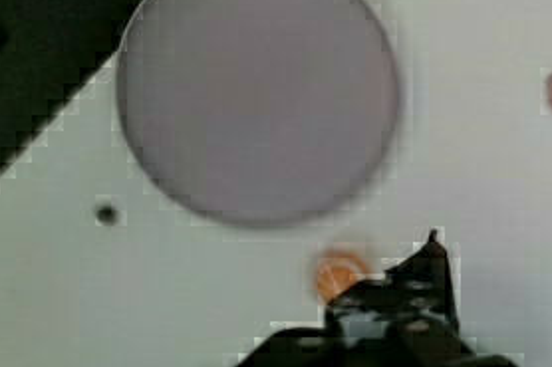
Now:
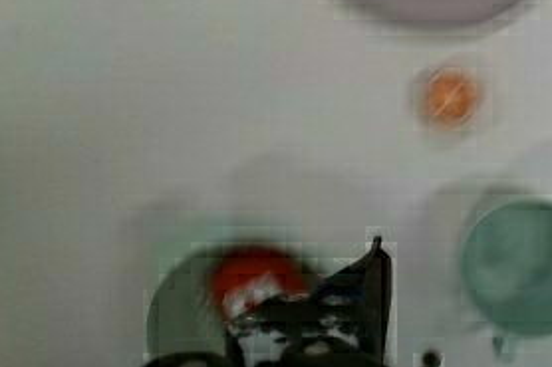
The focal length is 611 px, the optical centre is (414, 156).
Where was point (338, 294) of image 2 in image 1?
on the gripper
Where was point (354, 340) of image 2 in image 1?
on the gripper
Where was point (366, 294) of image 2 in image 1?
on the gripper
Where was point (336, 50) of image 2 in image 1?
out of view
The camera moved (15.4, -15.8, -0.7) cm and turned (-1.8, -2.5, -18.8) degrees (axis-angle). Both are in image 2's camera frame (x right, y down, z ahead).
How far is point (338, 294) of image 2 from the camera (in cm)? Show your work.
Match in image 1: it moves with the camera, so can't triangulate
Depth by eye ≈ 12.6 cm
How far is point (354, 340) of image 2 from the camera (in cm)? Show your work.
Match in image 1: it moves with the camera, so can't triangulate
Depth by eye ≈ 10.9 cm
